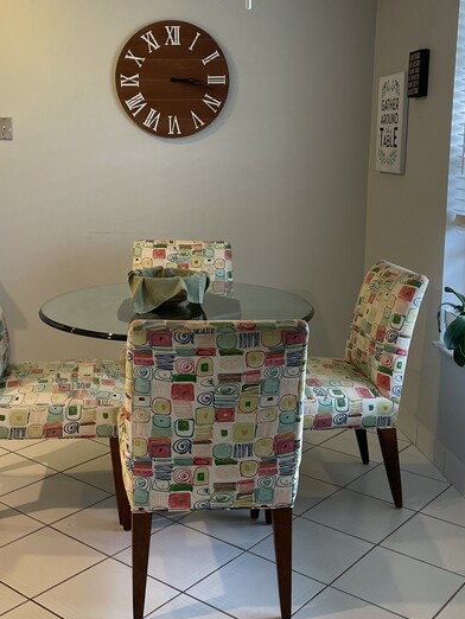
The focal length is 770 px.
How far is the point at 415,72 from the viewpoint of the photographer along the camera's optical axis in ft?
11.1

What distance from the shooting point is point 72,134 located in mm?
3925

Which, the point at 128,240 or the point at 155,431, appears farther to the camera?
the point at 128,240

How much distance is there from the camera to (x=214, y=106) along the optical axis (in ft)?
13.0

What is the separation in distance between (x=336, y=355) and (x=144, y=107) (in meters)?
1.71

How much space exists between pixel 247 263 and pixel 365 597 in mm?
2157

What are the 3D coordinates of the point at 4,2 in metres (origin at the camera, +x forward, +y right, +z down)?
(3.76, -1.15, -1.54)

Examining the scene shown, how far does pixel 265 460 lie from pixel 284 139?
2.36m

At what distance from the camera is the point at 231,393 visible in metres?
2.03

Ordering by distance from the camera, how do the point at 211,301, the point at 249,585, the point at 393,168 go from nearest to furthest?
the point at 249,585
the point at 211,301
the point at 393,168

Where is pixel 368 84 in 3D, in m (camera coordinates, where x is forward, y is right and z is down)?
(4.08, 0.73, -1.21)

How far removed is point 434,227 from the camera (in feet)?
10.8

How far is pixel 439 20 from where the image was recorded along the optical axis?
3216mm

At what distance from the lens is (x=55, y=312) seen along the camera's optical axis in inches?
106

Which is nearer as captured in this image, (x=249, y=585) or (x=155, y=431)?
(x=155, y=431)

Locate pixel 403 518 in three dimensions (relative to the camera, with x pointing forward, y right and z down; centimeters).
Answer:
(285, 62, 76)

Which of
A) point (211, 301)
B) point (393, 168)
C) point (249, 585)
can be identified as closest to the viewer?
point (249, 585)

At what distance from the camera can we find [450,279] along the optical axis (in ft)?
10.4

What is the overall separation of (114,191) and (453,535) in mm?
2346

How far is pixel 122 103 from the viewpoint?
3.91 m

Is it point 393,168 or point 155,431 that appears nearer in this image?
point 155,431

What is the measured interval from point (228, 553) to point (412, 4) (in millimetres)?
2561

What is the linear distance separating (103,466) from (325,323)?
5.17 feet
